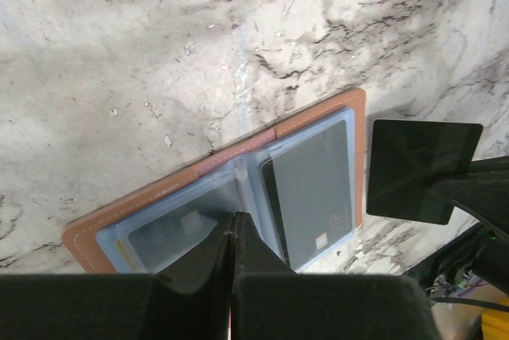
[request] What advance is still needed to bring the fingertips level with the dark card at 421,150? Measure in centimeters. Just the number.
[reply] 5.0
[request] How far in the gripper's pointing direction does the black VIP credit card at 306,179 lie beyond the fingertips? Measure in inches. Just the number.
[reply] 1.1
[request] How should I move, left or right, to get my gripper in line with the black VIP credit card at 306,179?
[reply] right
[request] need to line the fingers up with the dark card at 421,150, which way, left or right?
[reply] right
